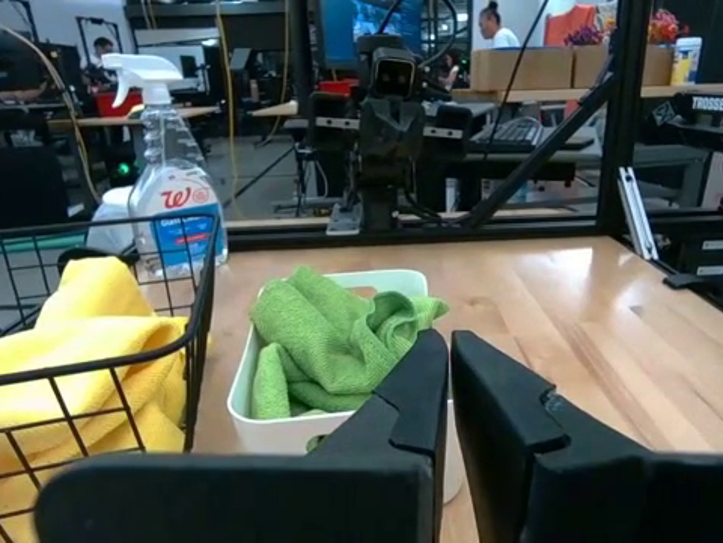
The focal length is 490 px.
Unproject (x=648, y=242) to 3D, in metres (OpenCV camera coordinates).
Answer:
(0.406, -0.042, 0.656)

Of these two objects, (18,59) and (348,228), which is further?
(18,59)

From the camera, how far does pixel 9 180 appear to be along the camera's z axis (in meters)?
3.916

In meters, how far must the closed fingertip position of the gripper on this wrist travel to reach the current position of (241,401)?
0.208

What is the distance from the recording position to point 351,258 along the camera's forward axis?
722 mm

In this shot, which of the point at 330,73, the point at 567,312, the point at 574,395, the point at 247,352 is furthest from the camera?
the point at 330,73

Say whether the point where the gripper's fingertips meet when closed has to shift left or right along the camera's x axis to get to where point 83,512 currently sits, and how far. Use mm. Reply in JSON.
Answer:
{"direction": "left", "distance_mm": 40}

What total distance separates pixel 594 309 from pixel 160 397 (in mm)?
429

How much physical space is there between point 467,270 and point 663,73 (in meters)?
2.183

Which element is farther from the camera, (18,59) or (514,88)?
(18,59)

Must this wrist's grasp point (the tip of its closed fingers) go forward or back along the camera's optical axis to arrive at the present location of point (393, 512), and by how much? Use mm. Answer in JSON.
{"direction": "back", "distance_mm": 73}

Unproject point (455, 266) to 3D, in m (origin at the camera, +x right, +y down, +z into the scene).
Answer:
(0.130, -0.007, 0.663)

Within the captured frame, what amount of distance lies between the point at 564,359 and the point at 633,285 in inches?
8.22

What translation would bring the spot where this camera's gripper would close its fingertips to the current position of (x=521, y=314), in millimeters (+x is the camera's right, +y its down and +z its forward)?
(155, 26, 410)

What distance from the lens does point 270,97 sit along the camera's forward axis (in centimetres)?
539.0

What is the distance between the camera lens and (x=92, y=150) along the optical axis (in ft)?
15.200

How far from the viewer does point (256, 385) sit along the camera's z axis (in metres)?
0.304

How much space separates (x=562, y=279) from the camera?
1.965 feet

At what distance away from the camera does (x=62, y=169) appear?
4.101m

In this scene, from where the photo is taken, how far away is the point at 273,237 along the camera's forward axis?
77.9cm

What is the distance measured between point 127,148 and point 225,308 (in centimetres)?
478.1

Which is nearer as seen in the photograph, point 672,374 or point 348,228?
point 672,374

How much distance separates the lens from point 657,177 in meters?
2.718

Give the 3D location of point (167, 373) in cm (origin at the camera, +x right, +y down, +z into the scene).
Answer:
(-12.6, 6.6, 32.9)

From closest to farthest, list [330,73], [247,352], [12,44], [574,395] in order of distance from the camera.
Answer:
[247,352]
[574,395]
[330,73]
[12,44]

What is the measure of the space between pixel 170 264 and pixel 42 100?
4.479 meters

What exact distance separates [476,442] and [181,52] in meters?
5.913
